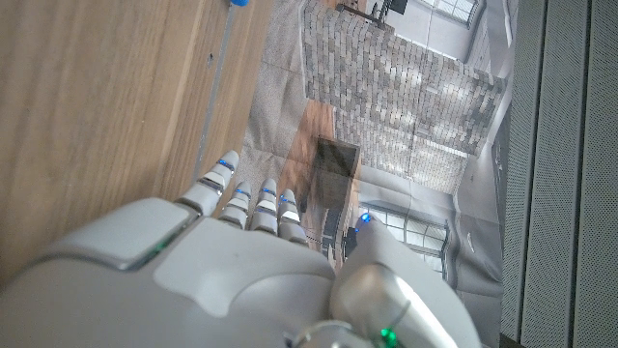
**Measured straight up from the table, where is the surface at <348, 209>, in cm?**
30.5

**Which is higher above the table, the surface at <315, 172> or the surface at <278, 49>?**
surface at <315, 172>

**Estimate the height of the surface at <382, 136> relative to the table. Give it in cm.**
37.5

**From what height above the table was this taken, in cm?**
10.2

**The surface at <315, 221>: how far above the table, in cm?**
21.8

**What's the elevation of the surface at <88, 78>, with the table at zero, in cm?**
0.0

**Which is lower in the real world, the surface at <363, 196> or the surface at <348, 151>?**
surface at <348, 151>

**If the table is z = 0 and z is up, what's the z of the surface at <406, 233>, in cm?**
48.9

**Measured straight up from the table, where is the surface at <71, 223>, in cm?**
0.0

